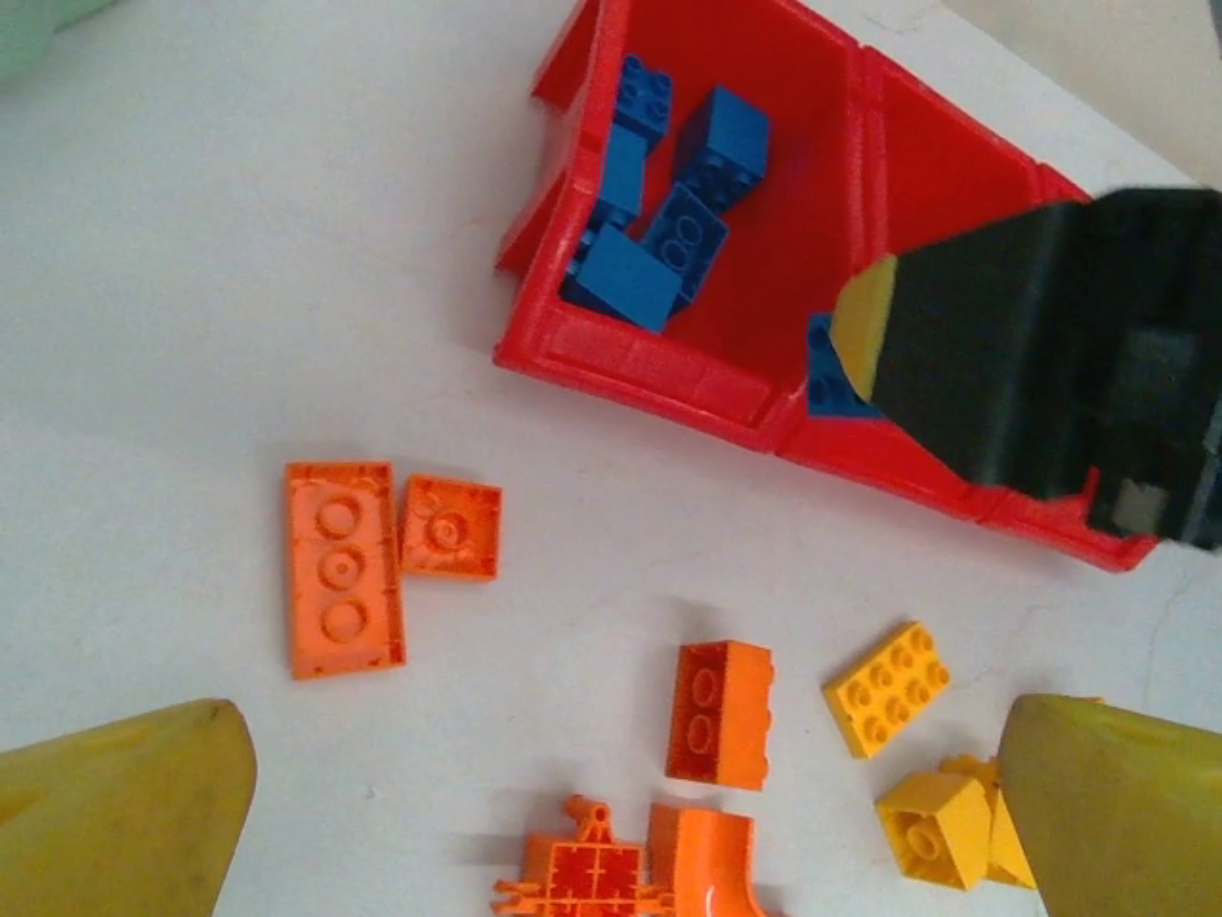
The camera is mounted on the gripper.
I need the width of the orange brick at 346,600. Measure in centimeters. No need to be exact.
About 3 centimeters.
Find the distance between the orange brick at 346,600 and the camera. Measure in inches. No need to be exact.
About 9 inches.
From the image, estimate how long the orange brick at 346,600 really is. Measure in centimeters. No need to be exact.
About 6 centimeters.
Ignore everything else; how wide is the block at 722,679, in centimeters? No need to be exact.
About 4 centimeters.
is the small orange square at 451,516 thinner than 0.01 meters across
Nope.
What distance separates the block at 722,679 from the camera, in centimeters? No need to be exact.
About 26 centimeters.
